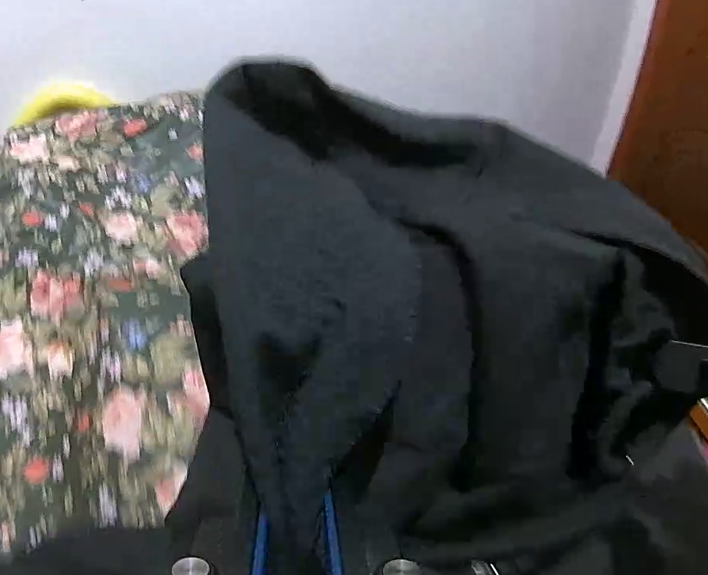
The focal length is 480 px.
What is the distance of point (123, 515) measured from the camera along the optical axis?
24.2 cm

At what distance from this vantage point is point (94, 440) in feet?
0.903

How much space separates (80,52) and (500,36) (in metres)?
1.283

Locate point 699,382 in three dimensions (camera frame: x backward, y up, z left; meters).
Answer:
(-0.139, -0.028, -0.128)

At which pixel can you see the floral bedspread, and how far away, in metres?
(48, 340), 0.345 metres

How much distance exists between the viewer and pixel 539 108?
170.3 cm

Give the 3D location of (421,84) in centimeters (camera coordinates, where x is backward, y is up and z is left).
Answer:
(-144.9, 66.0, -22.7)

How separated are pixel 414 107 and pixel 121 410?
143.3 centimetres

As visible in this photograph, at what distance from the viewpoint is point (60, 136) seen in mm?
481

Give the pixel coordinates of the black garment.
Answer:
[422, 293]

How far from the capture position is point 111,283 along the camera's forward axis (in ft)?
1.248

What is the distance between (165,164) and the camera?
51.3 cm

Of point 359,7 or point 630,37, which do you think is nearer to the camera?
point 359,7

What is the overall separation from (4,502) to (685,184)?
212.6 centimetres

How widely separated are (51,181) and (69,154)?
0.057 meters

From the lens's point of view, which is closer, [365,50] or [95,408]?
[95,408]

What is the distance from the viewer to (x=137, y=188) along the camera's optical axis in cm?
49.5

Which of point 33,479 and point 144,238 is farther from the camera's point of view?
point 144,238

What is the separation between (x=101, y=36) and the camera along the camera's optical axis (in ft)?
3.143
